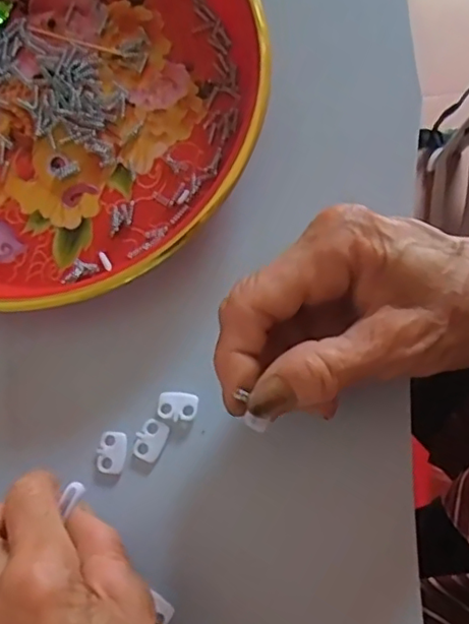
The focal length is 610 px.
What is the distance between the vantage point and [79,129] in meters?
0.30

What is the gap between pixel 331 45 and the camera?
35.4 centimetres

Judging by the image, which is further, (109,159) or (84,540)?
(109,159)

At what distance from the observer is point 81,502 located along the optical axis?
261 millimetres

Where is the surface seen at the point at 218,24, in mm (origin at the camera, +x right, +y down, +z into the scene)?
(-8, -143, 309)

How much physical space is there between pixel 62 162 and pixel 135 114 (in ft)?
0.14

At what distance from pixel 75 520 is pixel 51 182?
16.2 centimetres

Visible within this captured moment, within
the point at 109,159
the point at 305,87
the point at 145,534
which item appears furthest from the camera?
the point at 305,87

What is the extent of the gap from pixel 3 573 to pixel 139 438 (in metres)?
0.09

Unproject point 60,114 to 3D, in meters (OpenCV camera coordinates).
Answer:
(-0.087, -0.099, 0.307)

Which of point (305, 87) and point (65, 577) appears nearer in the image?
point (65, 577)

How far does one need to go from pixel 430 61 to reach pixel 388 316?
1758mm

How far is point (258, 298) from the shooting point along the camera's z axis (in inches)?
8.40

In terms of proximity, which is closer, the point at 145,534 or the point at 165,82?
the point at 145,534

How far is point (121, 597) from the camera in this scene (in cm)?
21.7

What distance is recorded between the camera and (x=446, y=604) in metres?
0.39

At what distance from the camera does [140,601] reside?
22.1 centimetres

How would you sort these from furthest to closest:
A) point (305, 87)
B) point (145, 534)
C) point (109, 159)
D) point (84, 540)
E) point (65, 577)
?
point (305, 87), point (109, 159), point (145, 534), point (84, 540), point (65, 577)

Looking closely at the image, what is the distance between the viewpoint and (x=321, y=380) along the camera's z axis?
0.675 ft

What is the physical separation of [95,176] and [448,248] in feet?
0.57

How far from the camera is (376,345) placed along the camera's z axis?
20.7cm

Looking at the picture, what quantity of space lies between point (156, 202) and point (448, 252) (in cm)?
14.1

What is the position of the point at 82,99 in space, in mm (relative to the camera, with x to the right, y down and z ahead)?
(-75, -106, 306)
